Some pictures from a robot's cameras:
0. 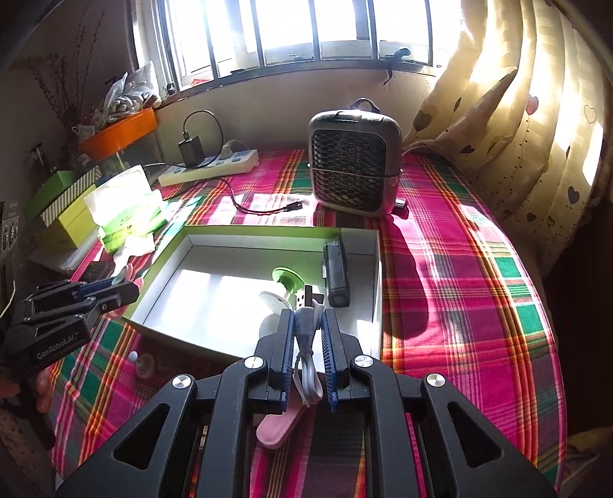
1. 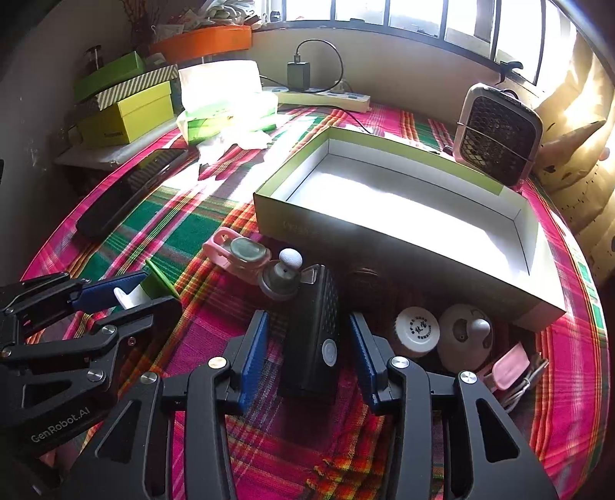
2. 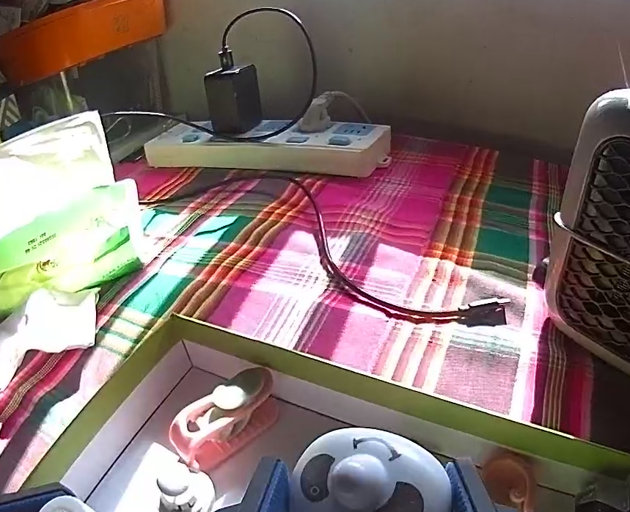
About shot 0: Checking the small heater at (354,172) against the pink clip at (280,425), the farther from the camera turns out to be the small heater.
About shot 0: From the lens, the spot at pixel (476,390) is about thirteen centimetres away.
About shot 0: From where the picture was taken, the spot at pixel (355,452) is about twelve centimetres away.
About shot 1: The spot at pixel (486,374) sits ten centimetres from the camera.
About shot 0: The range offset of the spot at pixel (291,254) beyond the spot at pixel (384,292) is five centimetres.
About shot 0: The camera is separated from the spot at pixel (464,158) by forty-two centimetres.
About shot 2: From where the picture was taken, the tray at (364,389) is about sixteen centimetres away.
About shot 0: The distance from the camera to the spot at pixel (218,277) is twenty-six centimetres.
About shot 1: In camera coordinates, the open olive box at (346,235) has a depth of thirteen centimetres.
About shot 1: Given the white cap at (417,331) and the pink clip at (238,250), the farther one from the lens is the pink clip.
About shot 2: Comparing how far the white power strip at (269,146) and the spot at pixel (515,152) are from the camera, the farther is the spot at pixel (515,152).
